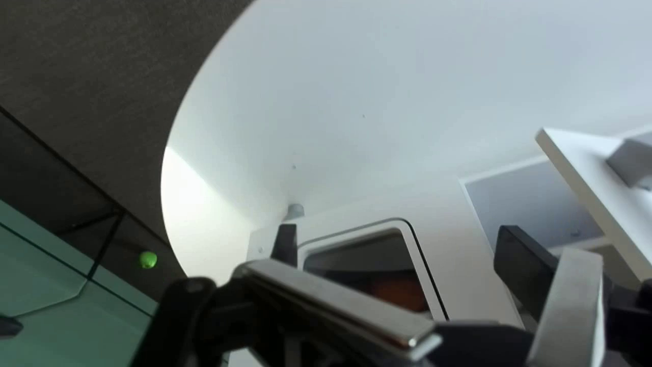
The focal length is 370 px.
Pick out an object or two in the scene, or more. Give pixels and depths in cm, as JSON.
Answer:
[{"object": "dark-windowed oven door", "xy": [388, 266], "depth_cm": 41.3}]

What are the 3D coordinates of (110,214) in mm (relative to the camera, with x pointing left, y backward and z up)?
(954, -1648, -125)

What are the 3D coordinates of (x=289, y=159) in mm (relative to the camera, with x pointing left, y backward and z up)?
(48, -469, 33)

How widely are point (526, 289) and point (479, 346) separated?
0.188 feet

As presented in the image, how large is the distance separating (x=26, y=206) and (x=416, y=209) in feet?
6.016

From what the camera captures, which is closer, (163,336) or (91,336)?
(163,336)

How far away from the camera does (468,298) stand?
304mm

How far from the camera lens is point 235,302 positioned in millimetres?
113

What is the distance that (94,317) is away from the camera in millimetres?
1457

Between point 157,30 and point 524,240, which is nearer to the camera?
point 524,240

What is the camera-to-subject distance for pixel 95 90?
1252 mm

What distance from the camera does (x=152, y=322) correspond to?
0.098 metres

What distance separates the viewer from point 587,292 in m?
0.100

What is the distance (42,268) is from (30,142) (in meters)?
0.475

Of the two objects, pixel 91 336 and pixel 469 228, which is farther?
pixel 91 336

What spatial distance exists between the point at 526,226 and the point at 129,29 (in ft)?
3.892

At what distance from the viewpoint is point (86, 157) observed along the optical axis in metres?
1.438

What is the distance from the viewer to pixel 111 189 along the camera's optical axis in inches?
60.92
